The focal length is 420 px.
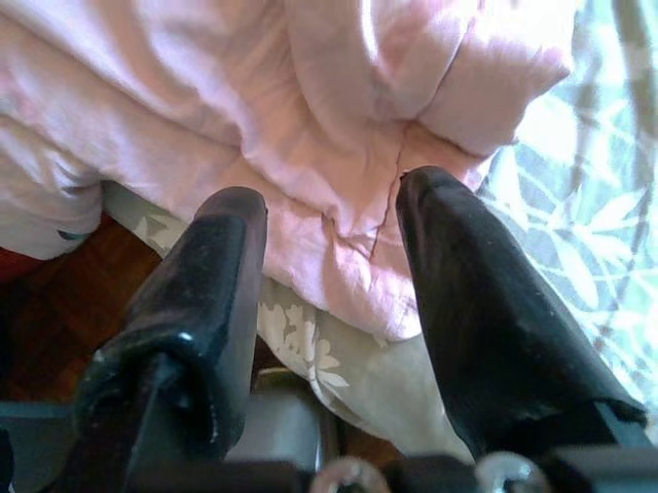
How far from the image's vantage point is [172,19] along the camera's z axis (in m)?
0.193

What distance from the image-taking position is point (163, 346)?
6.3cm

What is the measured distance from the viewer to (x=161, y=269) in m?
0.064

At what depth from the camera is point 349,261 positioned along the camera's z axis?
0.220m

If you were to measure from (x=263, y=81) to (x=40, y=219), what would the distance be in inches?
6.43

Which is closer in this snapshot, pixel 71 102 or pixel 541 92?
pixel 541 92

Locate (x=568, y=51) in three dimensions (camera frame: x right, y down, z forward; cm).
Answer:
(9.4, -7.5, 15.8)

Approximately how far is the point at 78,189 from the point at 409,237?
21.5 cm

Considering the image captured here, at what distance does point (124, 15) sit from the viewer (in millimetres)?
195

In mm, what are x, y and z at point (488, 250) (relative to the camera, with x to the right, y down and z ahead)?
(25, 1, 64)

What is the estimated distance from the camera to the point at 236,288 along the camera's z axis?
0.062 m

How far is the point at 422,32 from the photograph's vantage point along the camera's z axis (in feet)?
0.516

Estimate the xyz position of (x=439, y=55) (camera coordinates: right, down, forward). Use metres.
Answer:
(0.044, -0.073, 0.159)

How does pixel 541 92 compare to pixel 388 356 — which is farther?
pixel 388 356

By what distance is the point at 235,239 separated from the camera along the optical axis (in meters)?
0.068

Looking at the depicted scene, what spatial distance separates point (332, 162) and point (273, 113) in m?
0.037

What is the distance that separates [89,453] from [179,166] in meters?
0.182

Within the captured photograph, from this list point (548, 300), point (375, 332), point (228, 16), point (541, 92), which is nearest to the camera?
point (548, 300)

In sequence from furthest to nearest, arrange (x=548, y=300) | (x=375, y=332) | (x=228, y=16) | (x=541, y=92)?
(x=375, y=332) > (x=228, y=16) > (x=541, y=92) > (x=548, y=300)

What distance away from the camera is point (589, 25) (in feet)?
0.794

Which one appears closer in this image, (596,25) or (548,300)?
(548,300)

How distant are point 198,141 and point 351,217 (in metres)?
0.087

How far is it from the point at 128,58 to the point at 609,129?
26.4 centimetres
